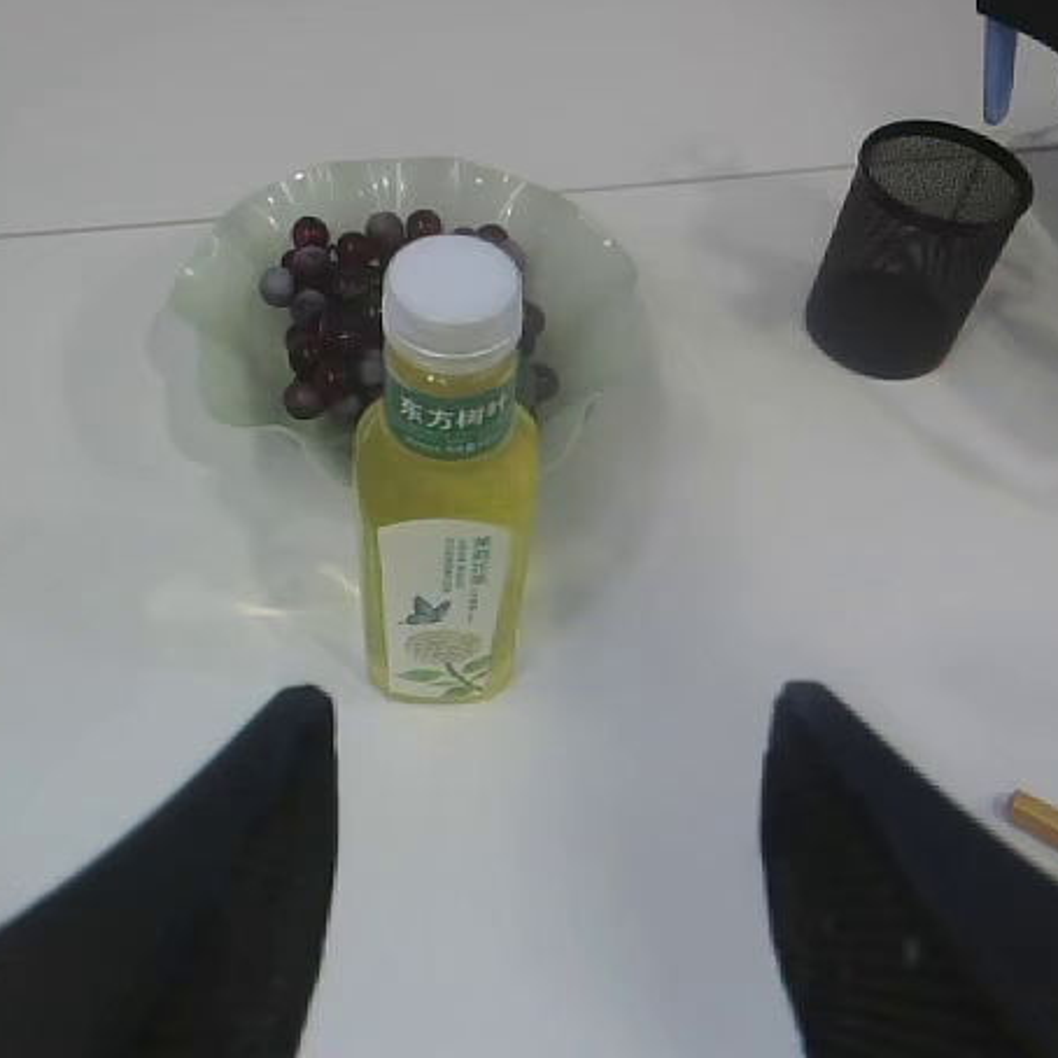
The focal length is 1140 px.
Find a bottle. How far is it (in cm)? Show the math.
Location: (448, 441)
Edge pixels: (355, 468), (539, 468)
Apparent size = 539 − 355 = 184 px
Actual size ≈ 6.0 cm
Depth = focal length × actual size ÷ apparent size = 1140 × 6.0 ÷ 184 = 37.2 cm
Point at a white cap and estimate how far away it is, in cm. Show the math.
Location: (453, 299)
Edge pixels: (383, 304), (520, 304)
Apparent size = 520 − 383 = 137 px
Actual size ≈ 3.9 cm
Depth = focal length × actual size ÷ apparent size = 1140 × 3.9 ÷ 137 = 32.5 cm
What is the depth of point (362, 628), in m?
0.484
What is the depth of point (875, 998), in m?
0.087
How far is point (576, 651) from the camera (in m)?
0.485
